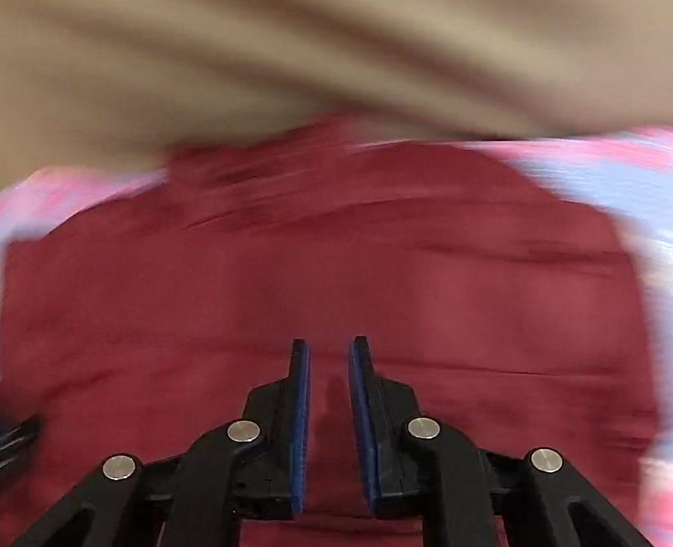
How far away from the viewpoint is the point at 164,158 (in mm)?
318

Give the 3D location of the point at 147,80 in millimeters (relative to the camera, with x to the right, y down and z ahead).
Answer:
(-144, -146, 252)

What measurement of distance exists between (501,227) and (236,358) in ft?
0.554

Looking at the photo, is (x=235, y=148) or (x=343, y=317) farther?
(x=235, y=148)

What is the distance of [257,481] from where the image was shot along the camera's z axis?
0.228ft

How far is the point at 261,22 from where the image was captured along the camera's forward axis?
212 millimetres

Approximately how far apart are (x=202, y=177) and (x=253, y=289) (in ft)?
0.401

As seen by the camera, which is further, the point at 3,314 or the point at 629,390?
the point at 3,314

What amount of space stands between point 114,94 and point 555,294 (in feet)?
1.128

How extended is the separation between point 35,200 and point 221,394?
0.313 meters

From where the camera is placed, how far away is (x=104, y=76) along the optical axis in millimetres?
247

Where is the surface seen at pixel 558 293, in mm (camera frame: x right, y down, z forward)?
(117, 12, 186)

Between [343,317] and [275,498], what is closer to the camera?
[275,498]

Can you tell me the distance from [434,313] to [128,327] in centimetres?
20.0

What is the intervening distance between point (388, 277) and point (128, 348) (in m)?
0.175

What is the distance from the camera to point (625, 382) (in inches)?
6.24

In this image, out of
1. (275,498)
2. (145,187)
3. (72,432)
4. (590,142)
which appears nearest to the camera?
(275,498)

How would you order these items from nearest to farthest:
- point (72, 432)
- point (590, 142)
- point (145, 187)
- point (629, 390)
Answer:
point (629, 390) → point (72, 432) → point (590, 142) → point (145, 187)

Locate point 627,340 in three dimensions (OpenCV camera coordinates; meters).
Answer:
(0.155, 0.038, 0.167)

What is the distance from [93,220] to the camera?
314 mm

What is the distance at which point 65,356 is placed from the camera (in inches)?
9.61

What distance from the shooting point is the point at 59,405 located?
0.217 metres

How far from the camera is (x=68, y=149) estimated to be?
313 mm
